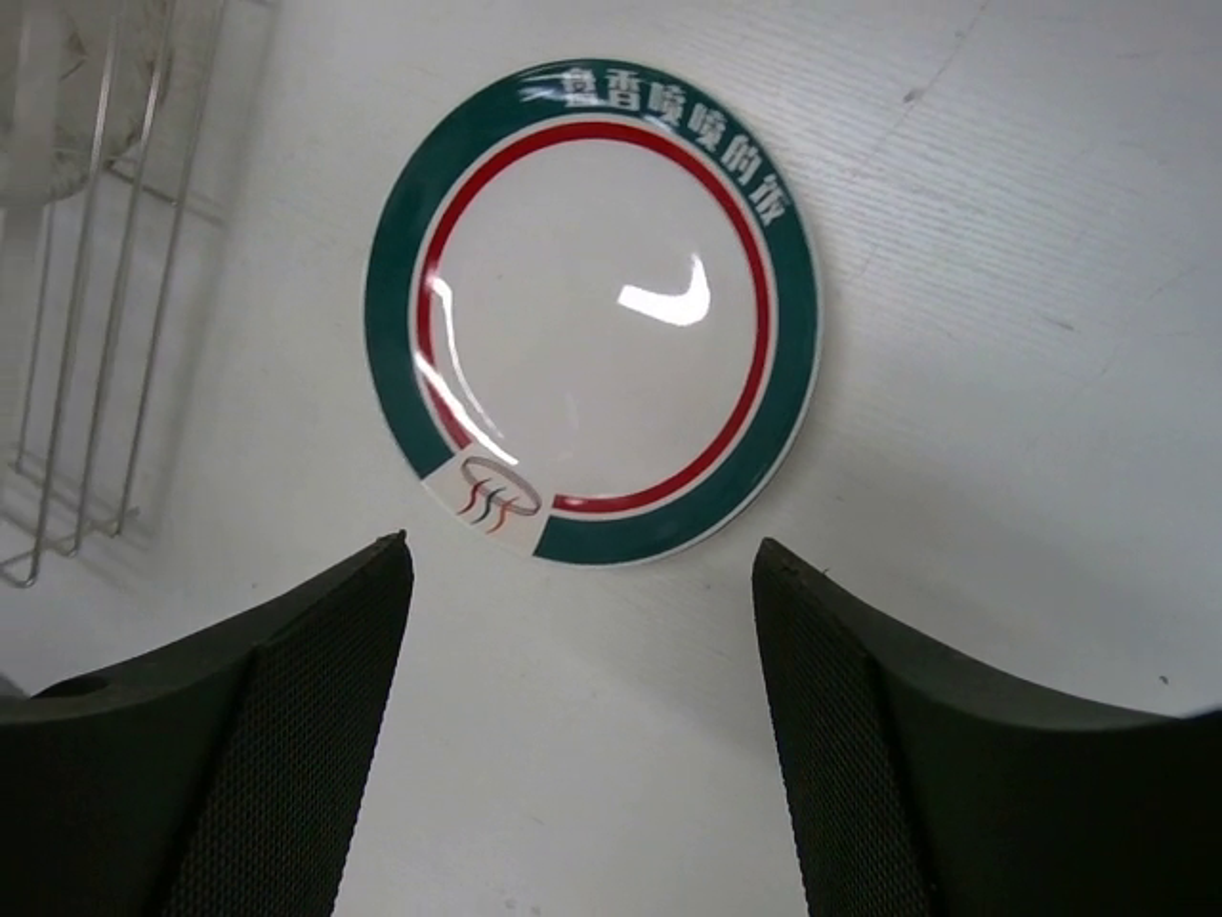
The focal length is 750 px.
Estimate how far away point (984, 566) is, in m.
0.282
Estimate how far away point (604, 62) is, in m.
0.272
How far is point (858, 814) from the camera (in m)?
0.085
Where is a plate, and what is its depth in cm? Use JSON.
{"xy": [592, 285], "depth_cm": 30.3}
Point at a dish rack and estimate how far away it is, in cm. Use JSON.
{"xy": [111, 214], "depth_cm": 41.6}
